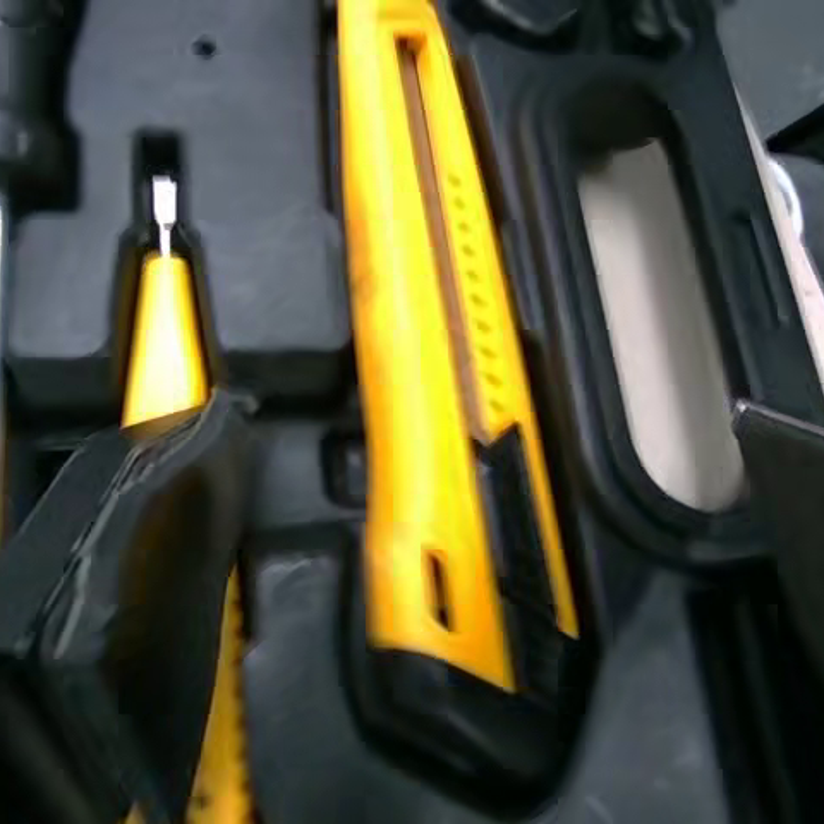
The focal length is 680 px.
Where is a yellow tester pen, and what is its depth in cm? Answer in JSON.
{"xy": [469, 601], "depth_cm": 9.8}
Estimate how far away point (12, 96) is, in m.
0.118
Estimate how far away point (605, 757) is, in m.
0.106
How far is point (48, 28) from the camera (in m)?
0.125
